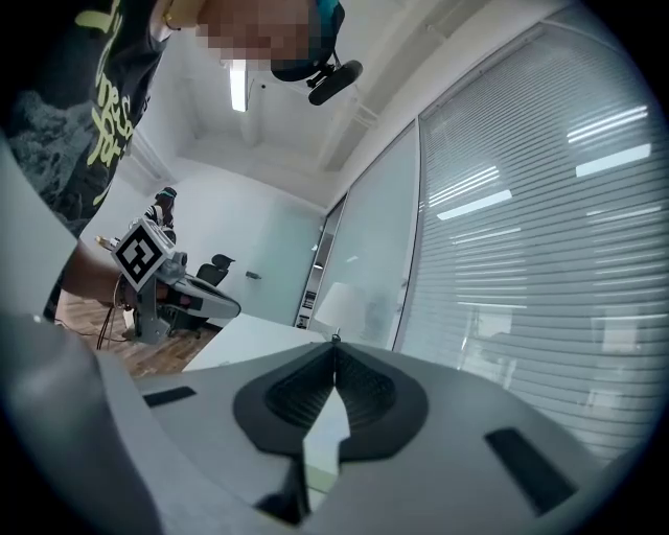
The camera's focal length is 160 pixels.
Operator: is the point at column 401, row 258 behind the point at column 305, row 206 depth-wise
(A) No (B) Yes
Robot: (A) No
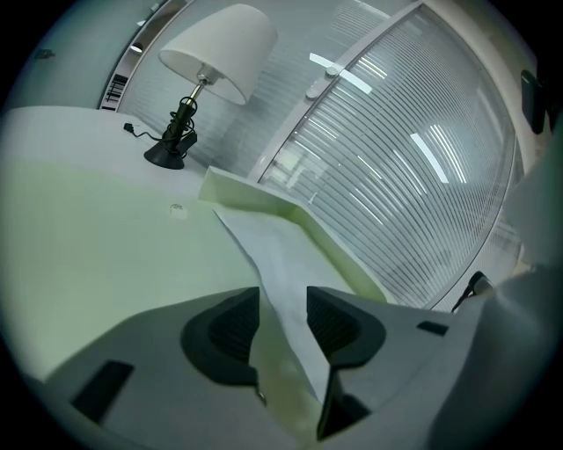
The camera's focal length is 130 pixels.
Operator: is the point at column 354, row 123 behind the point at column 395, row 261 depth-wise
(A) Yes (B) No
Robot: (B) No
